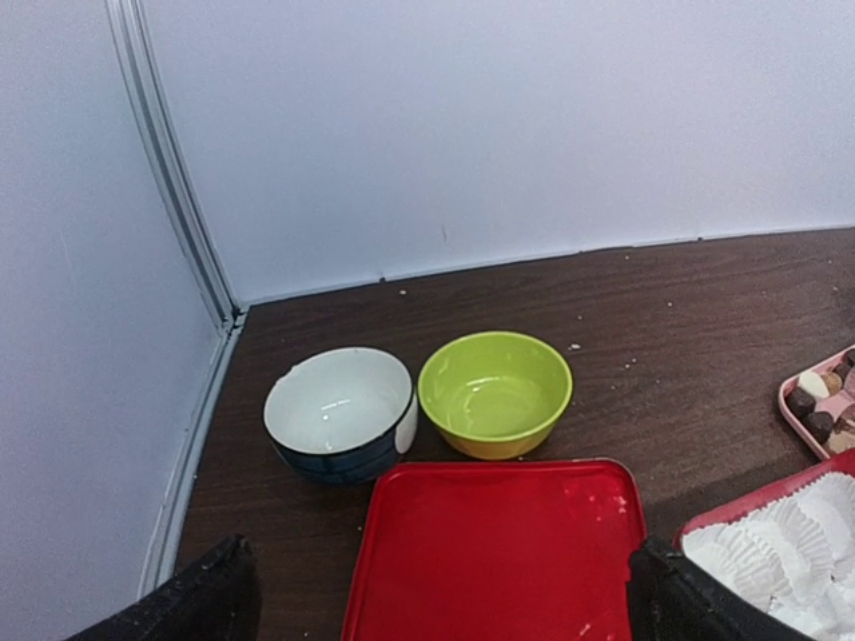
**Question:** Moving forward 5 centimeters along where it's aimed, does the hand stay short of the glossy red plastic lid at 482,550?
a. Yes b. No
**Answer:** a.

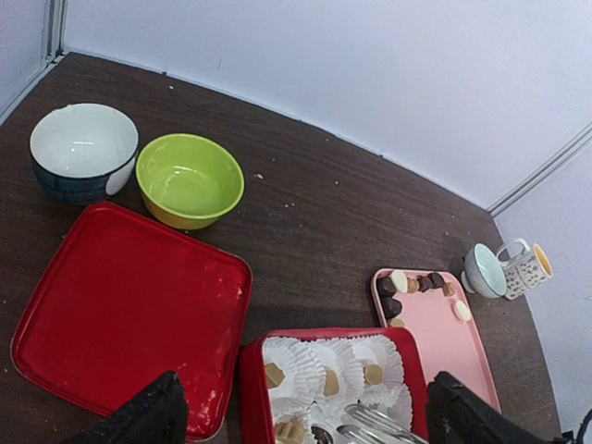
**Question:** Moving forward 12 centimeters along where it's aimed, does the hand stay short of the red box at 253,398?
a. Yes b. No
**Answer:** b.

